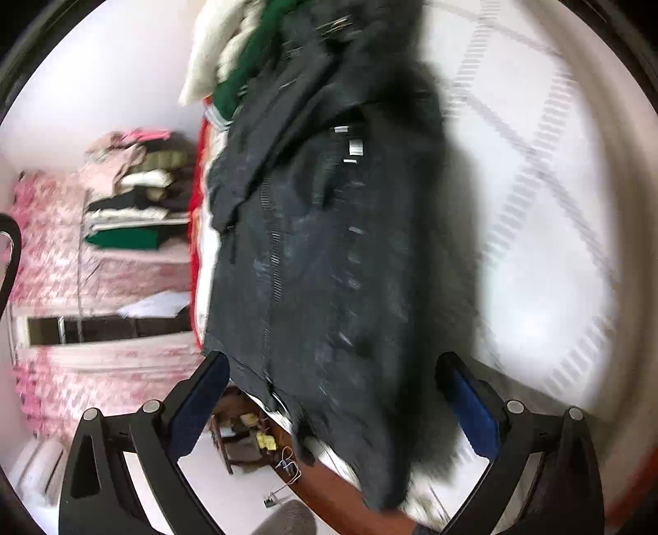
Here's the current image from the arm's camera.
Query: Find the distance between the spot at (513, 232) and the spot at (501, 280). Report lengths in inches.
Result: 0.9 inches
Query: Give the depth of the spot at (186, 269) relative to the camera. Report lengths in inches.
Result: 64.6 inches
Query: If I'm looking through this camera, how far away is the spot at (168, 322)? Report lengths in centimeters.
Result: 166.2 centimeters
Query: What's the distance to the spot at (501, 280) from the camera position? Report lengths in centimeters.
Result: 9.6 centimeters
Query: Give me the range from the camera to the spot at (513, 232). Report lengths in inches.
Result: 3.5 inches
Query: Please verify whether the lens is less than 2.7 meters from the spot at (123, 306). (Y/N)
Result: Y
